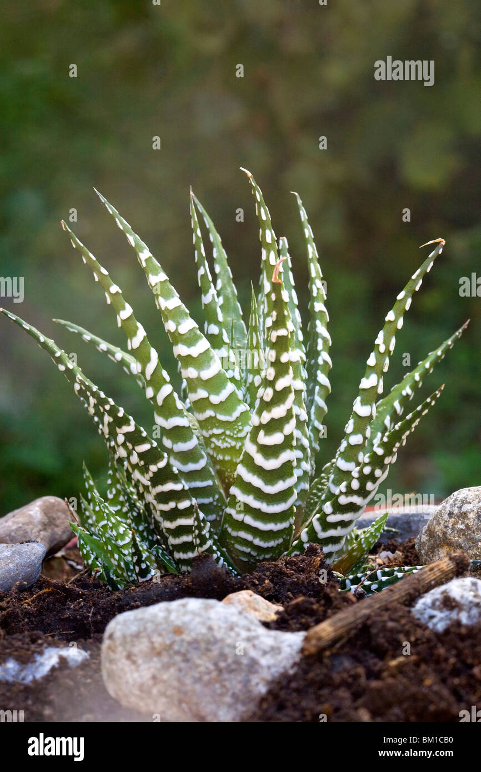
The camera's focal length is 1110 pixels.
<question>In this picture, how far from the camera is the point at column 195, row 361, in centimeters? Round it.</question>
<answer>about 30 cm</answer>
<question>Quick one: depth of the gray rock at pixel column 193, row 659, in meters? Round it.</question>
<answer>about 0.24 m</answer>
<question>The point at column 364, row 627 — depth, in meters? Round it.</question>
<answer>about 0.25 m</answer>
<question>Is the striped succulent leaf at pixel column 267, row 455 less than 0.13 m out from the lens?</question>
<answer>no</answer>
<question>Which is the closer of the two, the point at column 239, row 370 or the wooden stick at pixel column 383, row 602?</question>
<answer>the wooden stick at pixel column 383, row 602</answer>
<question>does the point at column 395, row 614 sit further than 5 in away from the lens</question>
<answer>yes</answer>
